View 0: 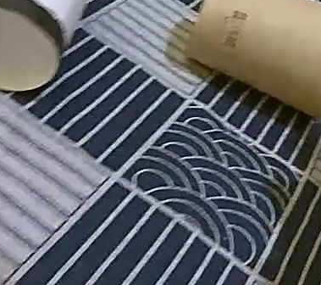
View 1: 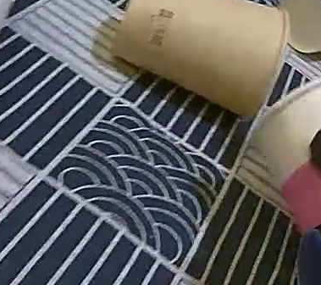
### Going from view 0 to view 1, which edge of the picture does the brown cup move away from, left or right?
right

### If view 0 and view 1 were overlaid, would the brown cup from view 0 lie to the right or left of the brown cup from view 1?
right

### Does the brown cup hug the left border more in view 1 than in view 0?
yes

